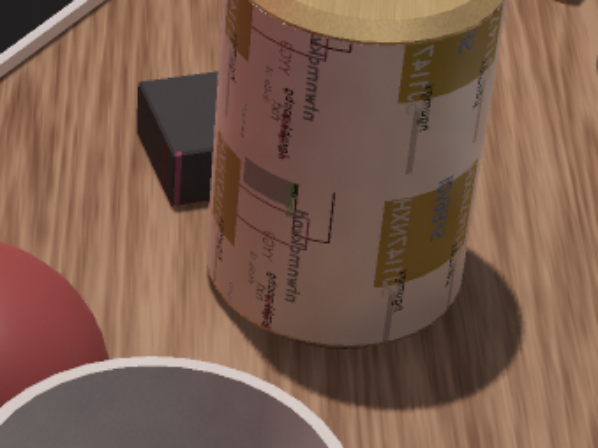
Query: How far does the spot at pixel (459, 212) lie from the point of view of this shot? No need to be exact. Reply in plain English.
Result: Somewhere near 24 inches.
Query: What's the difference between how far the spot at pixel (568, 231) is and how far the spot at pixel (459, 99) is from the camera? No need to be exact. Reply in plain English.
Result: Close to 4 inches.
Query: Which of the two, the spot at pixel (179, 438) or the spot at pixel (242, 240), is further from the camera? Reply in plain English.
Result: The more distant is the spot at pixel (242, 240).
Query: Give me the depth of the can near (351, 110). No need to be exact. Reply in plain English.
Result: Approximately 22 inches.
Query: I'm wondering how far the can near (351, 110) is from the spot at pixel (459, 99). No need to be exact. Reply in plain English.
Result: Roughly 1 inch in a straight line.
